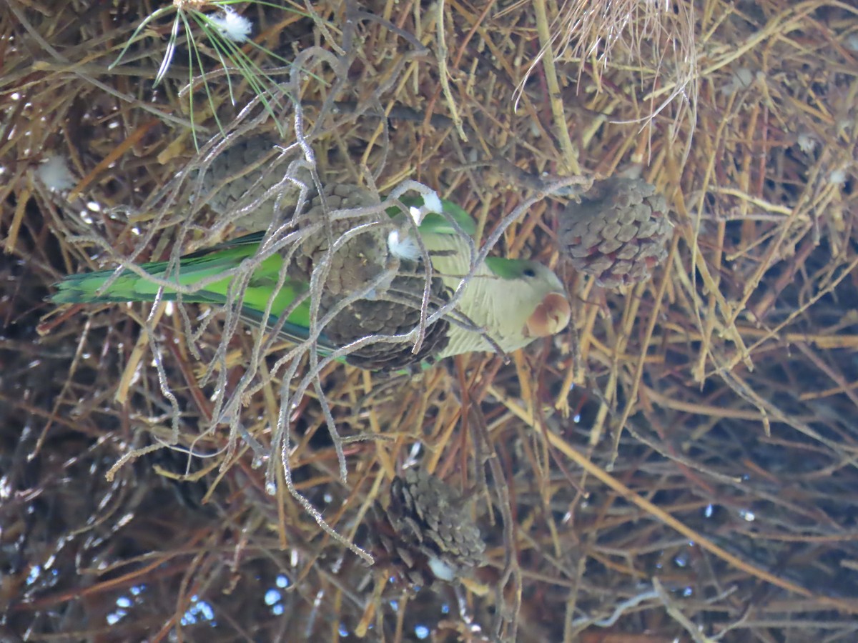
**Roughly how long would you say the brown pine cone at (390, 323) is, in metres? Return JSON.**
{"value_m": 0.069}

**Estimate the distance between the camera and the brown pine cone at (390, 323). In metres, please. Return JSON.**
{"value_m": 0.729}

